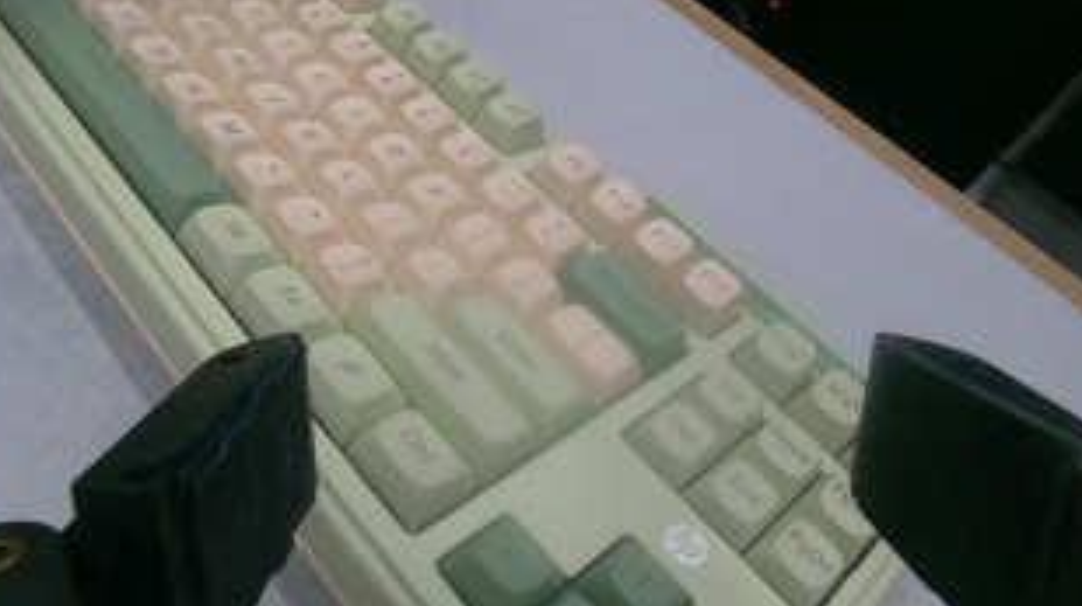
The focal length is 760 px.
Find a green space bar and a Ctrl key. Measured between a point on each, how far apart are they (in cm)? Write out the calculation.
Green space bar: pixel (162, 166), depth ≈ 18.4 cm
Ctrl key: pixel (407, 464), depth ≈ 15.0 cm
Offset in the image plane ≈ 9.4 cm
Depth offset = 18.4 - 15.0 = 3.4 cm
Straight-line distance = √(offset in the image plane² + depth offset²) = √(9.4² + 3.4²) = 10.0 cm
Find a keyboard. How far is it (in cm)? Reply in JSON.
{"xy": [600, 558], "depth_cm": 15.8}
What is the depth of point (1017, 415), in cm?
7.6
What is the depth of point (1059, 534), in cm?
7.0
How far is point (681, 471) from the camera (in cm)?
17.4
